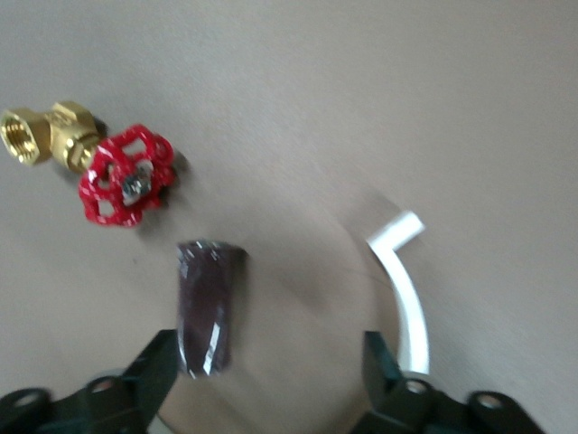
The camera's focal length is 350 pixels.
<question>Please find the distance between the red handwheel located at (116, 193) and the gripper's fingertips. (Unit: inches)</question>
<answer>3.9</answer>
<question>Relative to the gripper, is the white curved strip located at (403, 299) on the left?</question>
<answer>No</answer>
